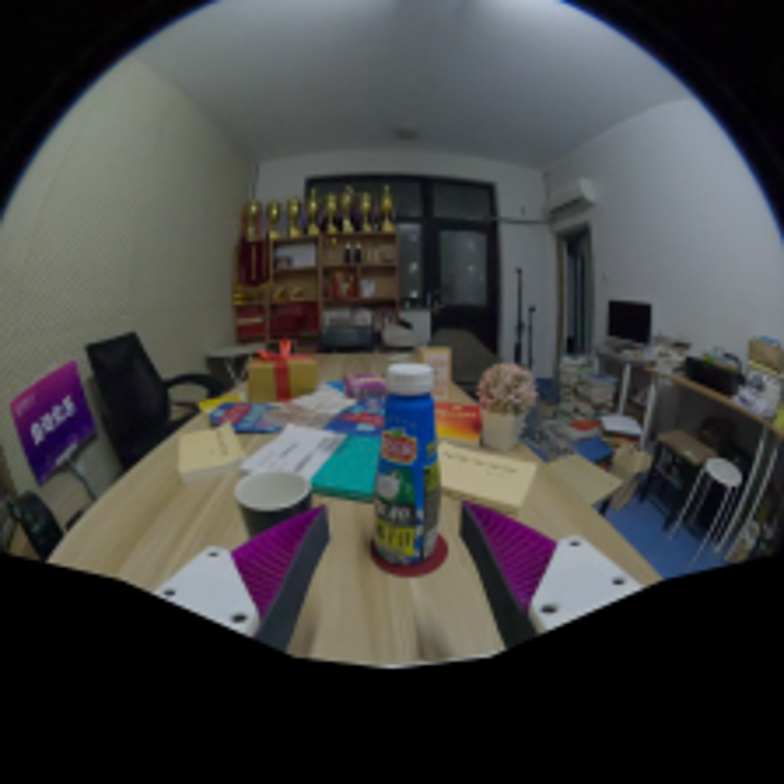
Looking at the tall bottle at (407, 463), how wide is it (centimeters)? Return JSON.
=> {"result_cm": 5.1}
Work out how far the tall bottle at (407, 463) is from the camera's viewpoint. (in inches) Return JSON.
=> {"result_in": 10.6}
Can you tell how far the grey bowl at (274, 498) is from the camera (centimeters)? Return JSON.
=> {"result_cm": 30.5}
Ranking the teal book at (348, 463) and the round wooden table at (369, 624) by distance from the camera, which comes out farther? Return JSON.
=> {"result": "teal book"}
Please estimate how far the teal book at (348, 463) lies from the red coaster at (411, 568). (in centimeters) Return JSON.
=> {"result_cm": 24.2}
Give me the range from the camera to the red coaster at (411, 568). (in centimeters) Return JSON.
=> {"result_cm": 29.2}
